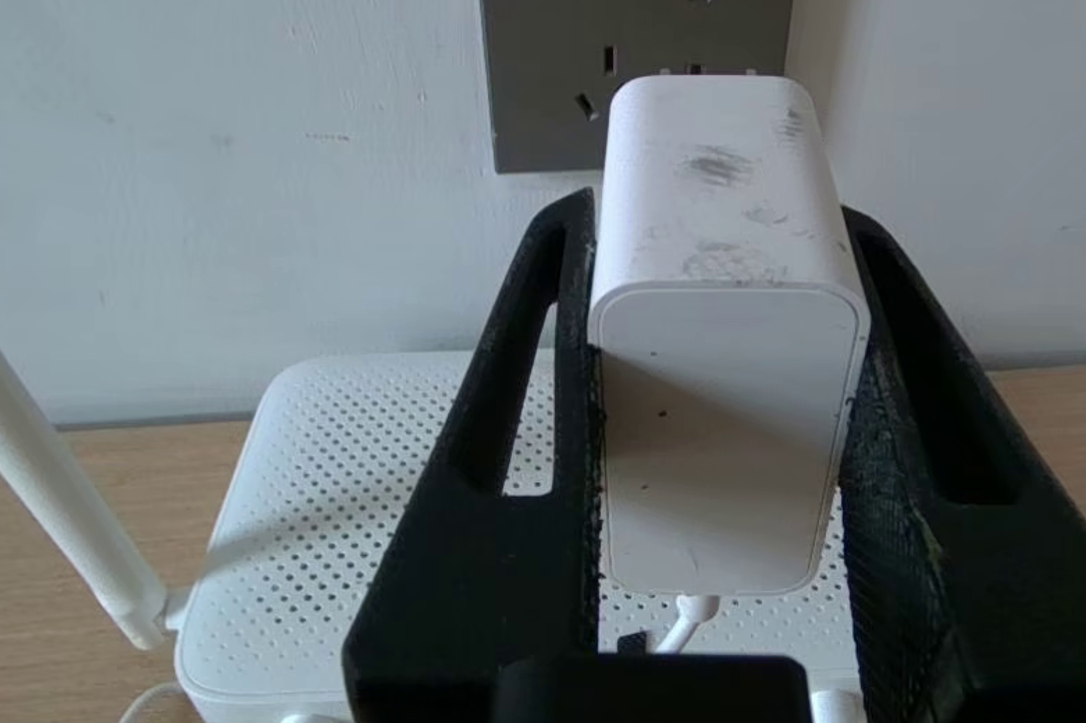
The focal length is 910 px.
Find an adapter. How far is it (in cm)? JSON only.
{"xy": [725, 309], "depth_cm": 9.6}
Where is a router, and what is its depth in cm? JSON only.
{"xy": [323, 506], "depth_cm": 26.3}
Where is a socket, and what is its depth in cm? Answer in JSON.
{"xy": [573, 100], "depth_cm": 26.1}
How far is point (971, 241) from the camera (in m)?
0.319
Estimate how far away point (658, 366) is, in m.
0.101
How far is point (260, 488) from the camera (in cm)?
26.6
